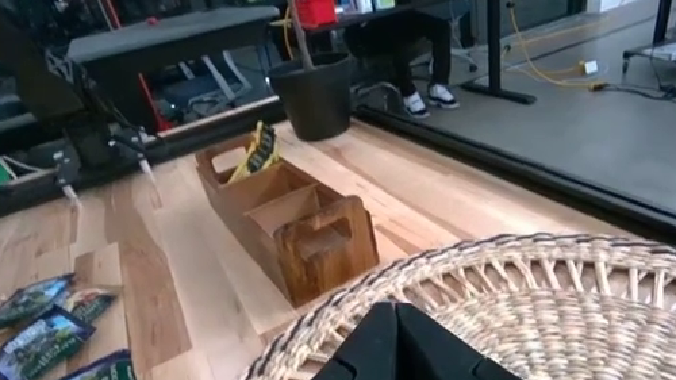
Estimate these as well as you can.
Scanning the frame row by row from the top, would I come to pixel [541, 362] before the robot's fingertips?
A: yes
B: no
B: no
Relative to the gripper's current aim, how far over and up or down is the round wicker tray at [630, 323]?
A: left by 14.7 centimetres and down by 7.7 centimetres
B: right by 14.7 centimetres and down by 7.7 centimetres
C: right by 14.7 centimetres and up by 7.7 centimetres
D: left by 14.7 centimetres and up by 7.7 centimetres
B: right by 14.7 centimetres and down by 7.7 centimetres
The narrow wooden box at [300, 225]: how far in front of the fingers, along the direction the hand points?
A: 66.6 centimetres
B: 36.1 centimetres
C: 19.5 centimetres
C: 19.5 centimetres
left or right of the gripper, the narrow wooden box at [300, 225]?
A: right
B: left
B: left
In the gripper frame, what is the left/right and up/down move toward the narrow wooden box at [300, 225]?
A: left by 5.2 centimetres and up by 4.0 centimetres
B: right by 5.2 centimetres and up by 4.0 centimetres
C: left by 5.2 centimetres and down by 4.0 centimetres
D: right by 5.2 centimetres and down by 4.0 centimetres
C: left by 5.2 centimetres and down by 4.0 centimetres
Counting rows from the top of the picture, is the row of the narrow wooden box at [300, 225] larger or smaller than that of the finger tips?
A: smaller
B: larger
A: smaller
